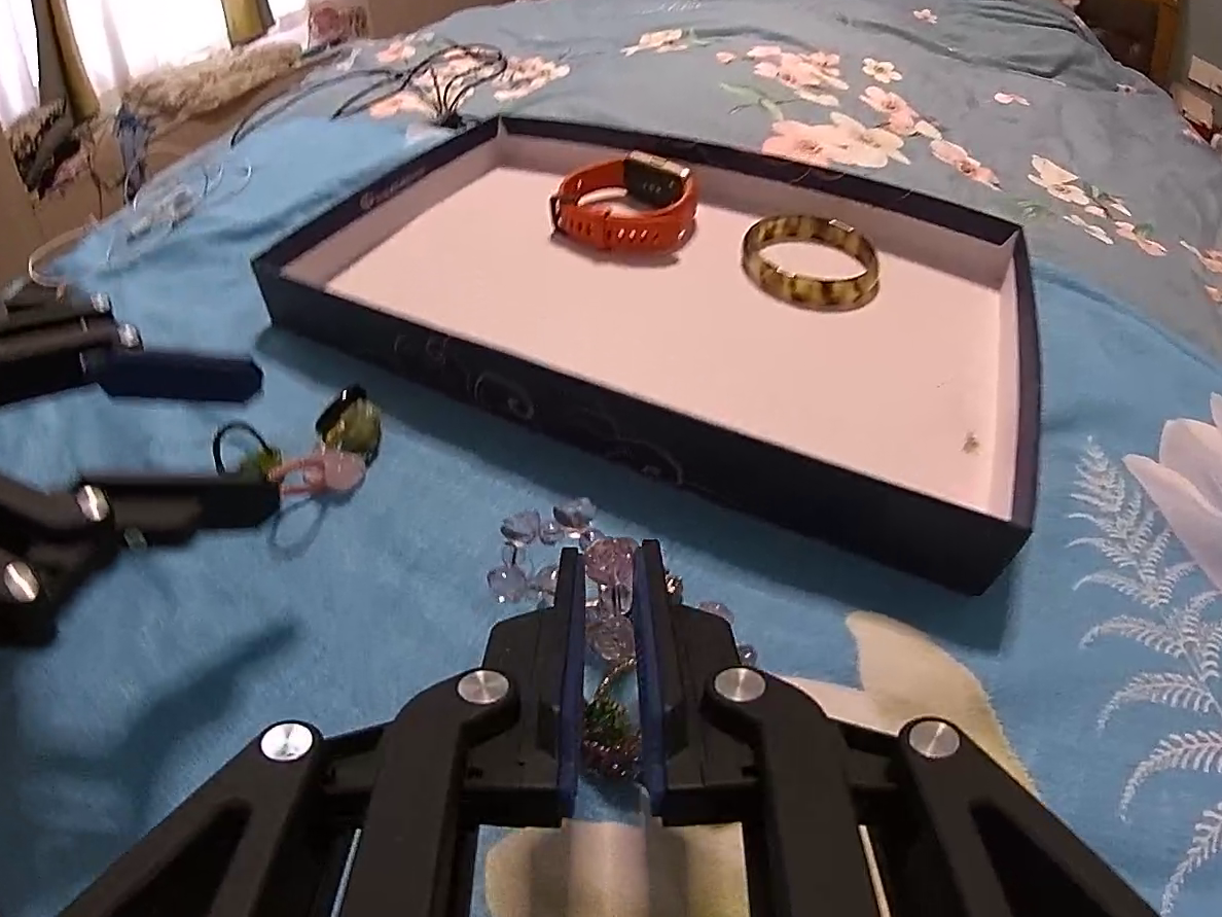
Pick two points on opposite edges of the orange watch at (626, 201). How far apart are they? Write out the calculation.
Real size ≈ 6.7 cm
Opposite edges: (550, 198), (695, 204)
Apparent size = √((695 − 550)² + (204 − 198)²) = 145 px
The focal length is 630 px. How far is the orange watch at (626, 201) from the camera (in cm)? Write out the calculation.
Depth = focal length × real size ÷ apparent size = 630 × 6.7 ÷ 145 = 29.1 cm
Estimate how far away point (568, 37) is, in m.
0.990
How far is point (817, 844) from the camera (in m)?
0.052
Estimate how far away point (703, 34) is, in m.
0.800
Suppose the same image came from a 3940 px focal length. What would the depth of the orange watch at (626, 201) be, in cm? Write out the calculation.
Depth = focal length × real size ÷ apparent size = 3940 × 6.7 ÷ 145 = 182.1 cm
